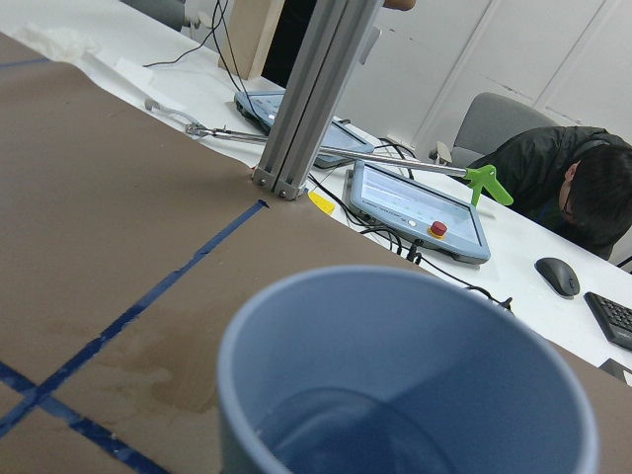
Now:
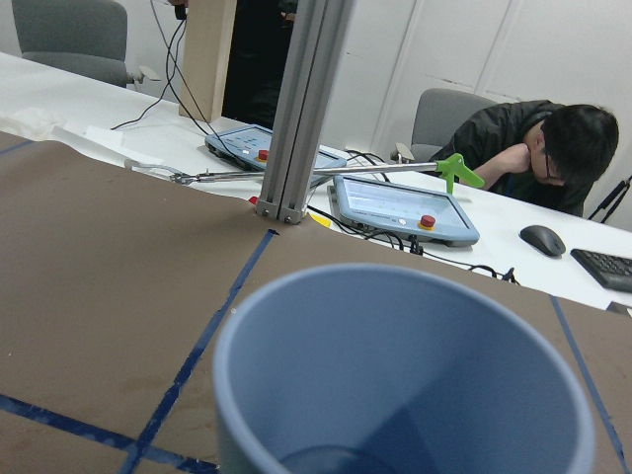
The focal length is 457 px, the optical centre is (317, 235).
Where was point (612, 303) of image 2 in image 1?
[609, 361]
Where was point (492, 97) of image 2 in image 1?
[550, 115]
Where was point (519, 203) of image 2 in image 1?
[545, 232]
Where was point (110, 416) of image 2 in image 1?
[19, 354]
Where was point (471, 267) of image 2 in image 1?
[469, 286]
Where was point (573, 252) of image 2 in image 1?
[586, 295]
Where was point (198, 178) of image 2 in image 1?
[215, 133]
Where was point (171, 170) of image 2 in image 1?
[189, 119]
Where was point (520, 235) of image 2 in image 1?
[536, 265]
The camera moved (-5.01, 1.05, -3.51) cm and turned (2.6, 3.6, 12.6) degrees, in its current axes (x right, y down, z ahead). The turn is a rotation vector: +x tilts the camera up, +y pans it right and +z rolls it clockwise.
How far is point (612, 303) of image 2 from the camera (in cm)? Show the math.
Match in image 1: (609, 361)
Lens distortion: small
Corrected for the turn = (609, 361) rotated by (-2.6, -3.6, -12.6) degrees = (595, 316)
Parallax in x = 595 - 612 = -17 px
Pixels from centre = 595 - 317 = 278 px
Depth = (focal length * move right - pixels from centre * move ahead) / parallax = (457 * (-5.01) - 278 * (-3.51)) / (-17) = (-2289.57 - (-975.78)) / (-17) = -1313.79 / (-17) = 77.3 cm
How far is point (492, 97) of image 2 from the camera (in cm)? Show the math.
Match in image 1: (550, 115)
Lens distortion: small
Corrected for the turn = (550, 115) rotated by (-2.6, -3.6, -12.6) degrees = (485, 97)
Parallax in x = 485 - 492 = -7 px, too small to triangulate
Depth by eye: about 235.8 cm
